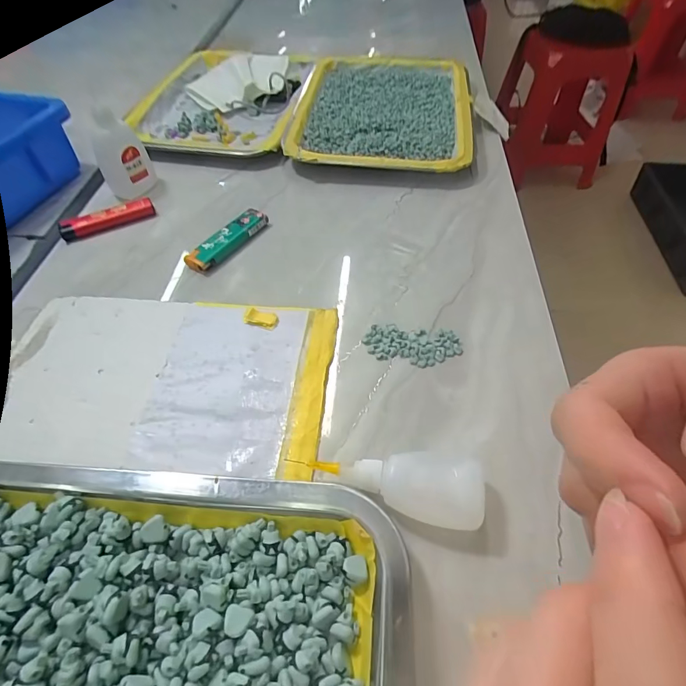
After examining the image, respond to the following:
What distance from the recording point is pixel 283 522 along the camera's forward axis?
0.685ft

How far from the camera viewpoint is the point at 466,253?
35.0 cm

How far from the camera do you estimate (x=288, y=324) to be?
29.9 centimetres

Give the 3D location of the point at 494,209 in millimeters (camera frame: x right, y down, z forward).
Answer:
(138, -122, 385)

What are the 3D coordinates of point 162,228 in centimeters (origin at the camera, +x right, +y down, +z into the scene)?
(-16.2, -10.3, 37.9)

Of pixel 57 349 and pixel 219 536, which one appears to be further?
pixel 57 349

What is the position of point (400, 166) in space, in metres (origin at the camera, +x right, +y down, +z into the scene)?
(0.055, -0.167, 0.401)

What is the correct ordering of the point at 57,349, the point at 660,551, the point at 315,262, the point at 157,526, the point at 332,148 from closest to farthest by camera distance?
the point at 660,551, the point at 157,526, the point at 57,349, the point at 315,262, the point at 332,148

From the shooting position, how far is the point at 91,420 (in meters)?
0.259

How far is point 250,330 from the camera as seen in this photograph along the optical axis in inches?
11.59

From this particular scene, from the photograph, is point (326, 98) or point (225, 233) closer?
point (225, 233)

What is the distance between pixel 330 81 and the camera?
53.2 cm

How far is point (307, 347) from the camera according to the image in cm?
28.5

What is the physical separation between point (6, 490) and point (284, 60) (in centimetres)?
58.7

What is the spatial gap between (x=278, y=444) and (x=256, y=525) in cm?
4.9

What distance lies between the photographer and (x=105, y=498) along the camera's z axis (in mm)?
216

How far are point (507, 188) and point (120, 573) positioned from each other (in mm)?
420

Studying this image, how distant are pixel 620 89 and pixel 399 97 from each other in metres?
1.823

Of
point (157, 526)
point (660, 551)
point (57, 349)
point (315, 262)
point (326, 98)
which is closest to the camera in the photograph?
point (660, 551)

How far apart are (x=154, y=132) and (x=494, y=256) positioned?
40.6 centimetres

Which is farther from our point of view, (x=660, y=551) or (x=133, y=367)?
(x=133, y=367)

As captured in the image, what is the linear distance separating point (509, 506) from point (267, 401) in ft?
0.487

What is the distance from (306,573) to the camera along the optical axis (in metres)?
0.198
